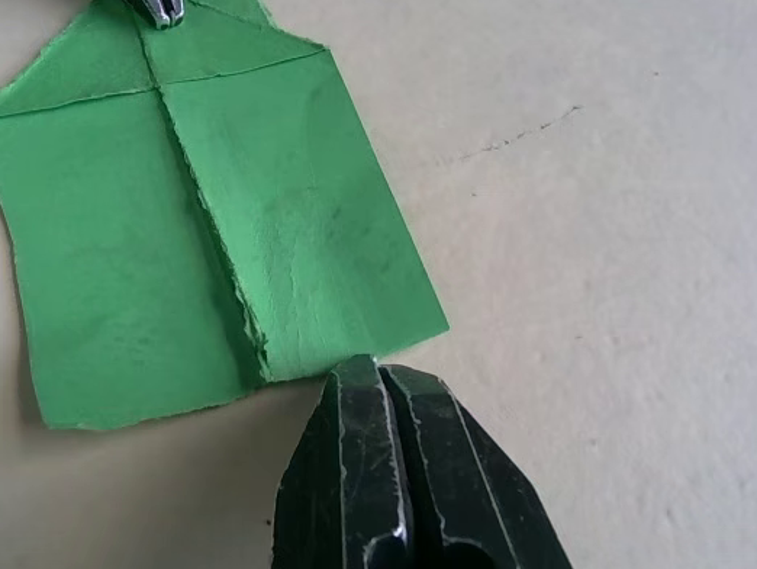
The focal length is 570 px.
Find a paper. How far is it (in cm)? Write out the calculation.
Position in the image: (215, 248)
Endpoints: (13, 243), (364, 136)
Size in the image = sqrt((364 - 13)**2 + (243 - 136)**2) = 367 px
True size ~ 7.6 cm
Depth = focal length * true size / size in the image = 570 * 7.6 / 367 = 11.8 cm
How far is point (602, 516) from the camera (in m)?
0.097
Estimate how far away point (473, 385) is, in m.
0.105
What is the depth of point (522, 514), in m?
0.062
